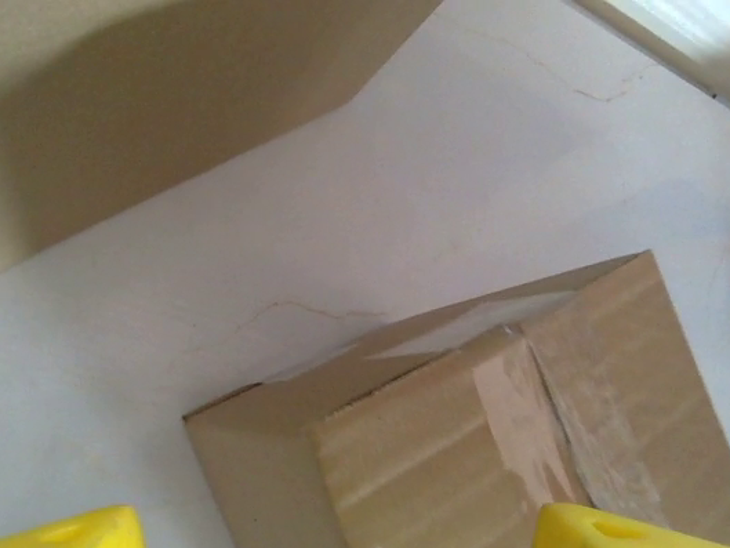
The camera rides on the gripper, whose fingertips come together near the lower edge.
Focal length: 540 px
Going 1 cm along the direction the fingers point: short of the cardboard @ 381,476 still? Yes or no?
Yes
